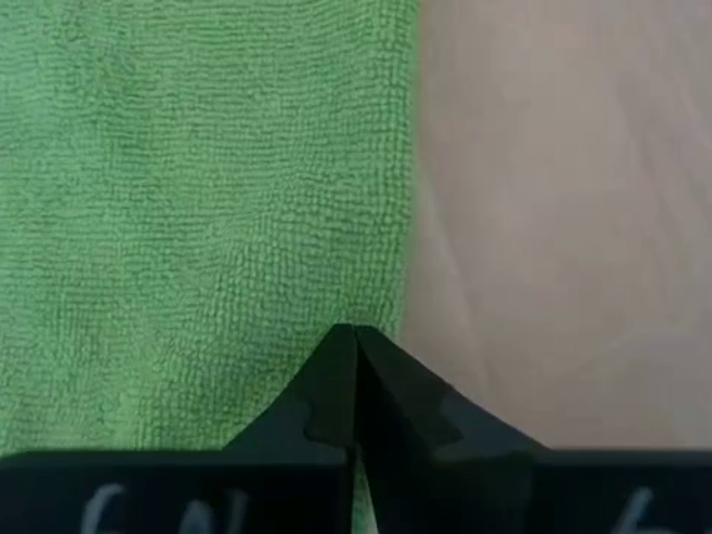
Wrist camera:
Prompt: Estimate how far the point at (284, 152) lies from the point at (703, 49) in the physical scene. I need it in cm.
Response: Roughly 9.6cm.

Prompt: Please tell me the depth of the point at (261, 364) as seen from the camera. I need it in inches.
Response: Roughly 4.3in.

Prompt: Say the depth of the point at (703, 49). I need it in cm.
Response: Roughly 11.3cm.

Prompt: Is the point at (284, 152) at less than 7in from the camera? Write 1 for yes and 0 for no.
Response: 1

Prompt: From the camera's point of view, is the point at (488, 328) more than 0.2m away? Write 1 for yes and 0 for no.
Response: 0

